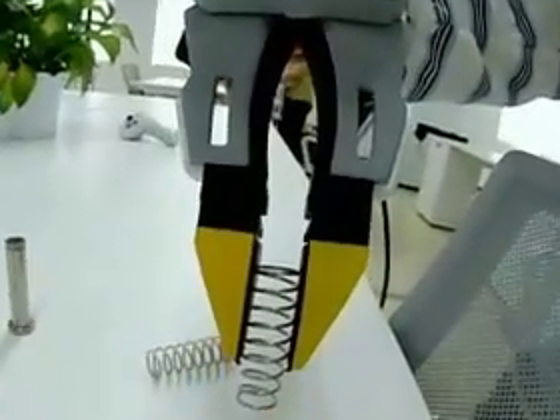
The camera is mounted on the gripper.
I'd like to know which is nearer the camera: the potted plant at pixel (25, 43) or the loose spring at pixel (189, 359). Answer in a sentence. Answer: In the depth comparison of the potted plant at pixel (25, 43) and the loose spring at pixel (189, 359), the closer one is the loose spring.
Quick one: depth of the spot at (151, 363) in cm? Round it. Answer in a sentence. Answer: The spot at (151, 363) lies at roughly 21 centimeters from the camera.
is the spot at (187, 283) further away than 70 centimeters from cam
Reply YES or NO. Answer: NO
